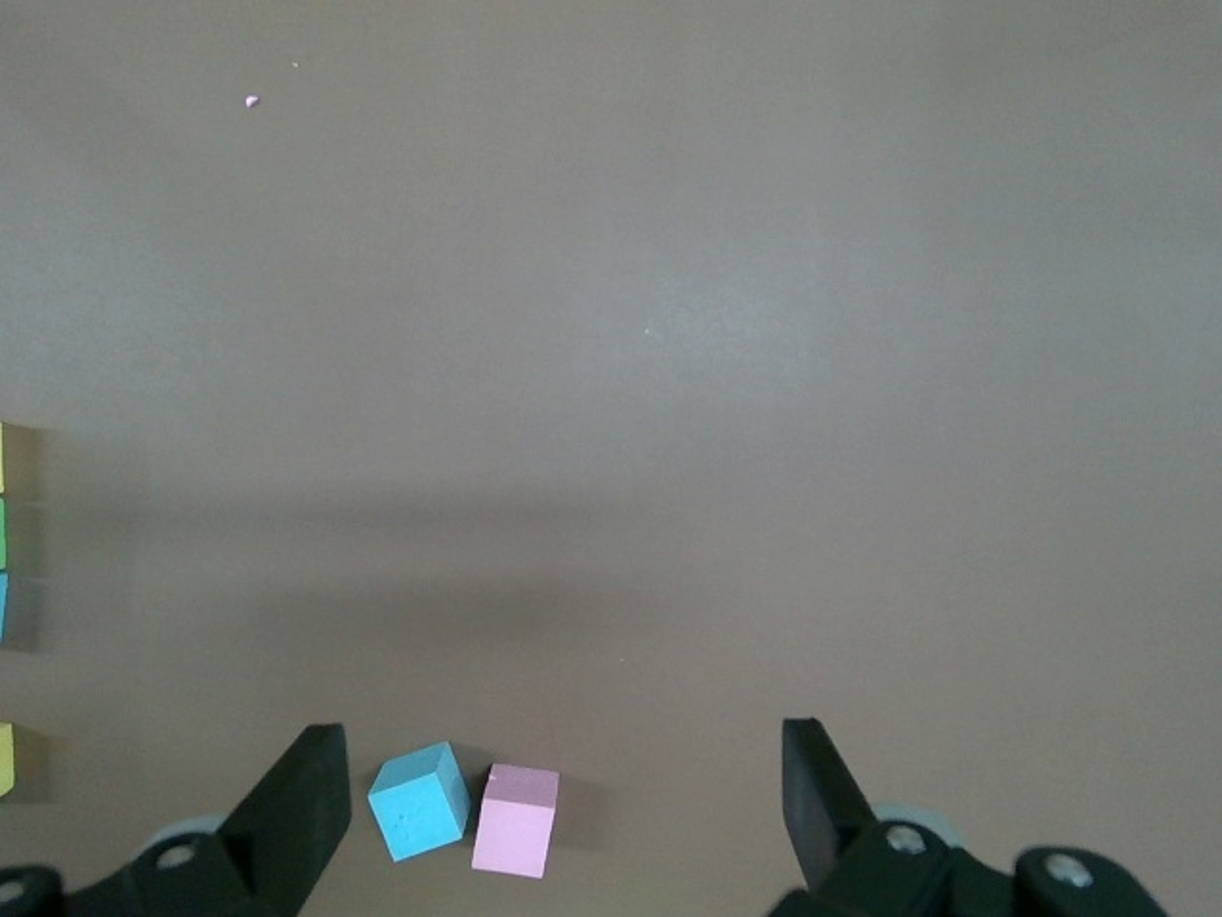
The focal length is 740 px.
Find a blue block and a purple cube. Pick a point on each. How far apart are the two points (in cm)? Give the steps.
Blue block: at (417, 797), depth ≈ 59.0 cm
Purple cube: at (520, 797), depth ≈ 60.3 cm
Gap in the image plane ≈ 8.1 cm
Depth gap = 60.3 - 59.0 = 1.3 cm
Distance = √(gap in the image plane² + depth gap²) = √(8.1² + 1.3²) = 8.2 cm
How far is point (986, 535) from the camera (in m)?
0.637
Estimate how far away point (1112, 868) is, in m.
0.095
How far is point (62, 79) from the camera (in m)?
0.587
